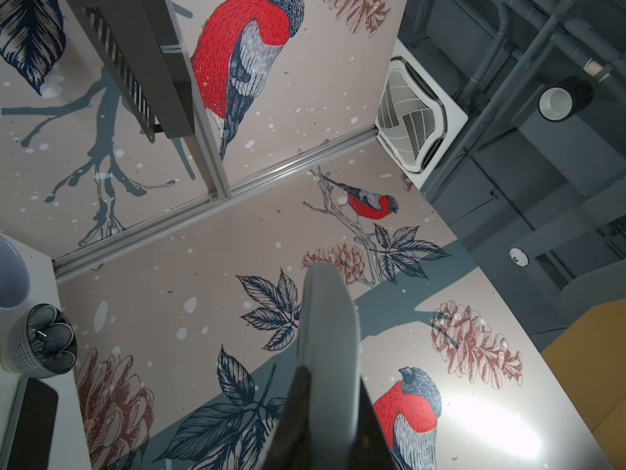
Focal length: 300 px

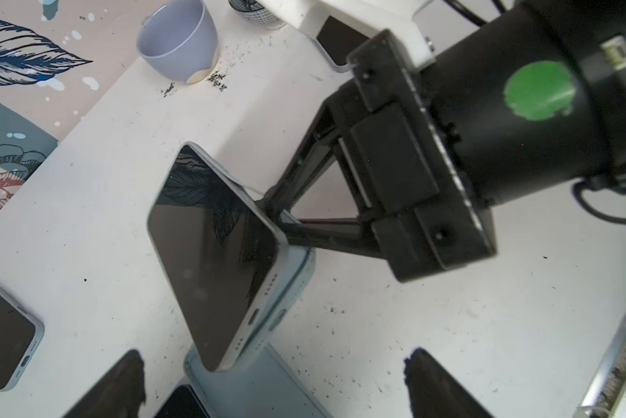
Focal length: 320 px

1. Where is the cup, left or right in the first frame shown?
left
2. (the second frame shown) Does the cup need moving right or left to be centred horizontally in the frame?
right
